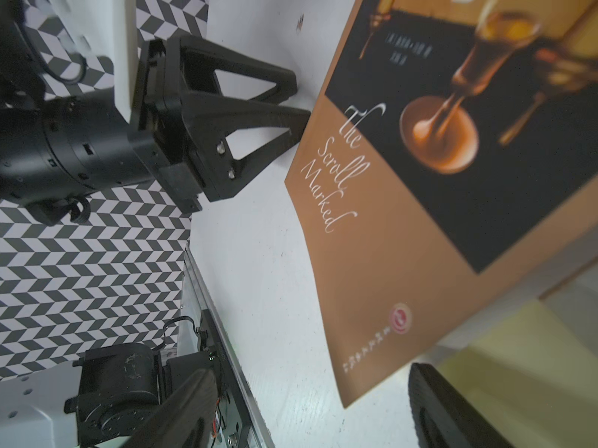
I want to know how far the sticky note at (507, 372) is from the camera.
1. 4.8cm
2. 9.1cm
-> 2.
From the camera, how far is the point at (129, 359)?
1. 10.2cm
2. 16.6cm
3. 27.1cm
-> 3.
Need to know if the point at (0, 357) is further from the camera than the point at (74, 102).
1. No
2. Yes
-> 2.
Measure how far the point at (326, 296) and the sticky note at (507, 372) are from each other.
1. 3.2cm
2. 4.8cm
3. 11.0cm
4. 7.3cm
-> 4.
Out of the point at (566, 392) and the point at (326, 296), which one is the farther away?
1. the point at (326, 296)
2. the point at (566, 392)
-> 1.
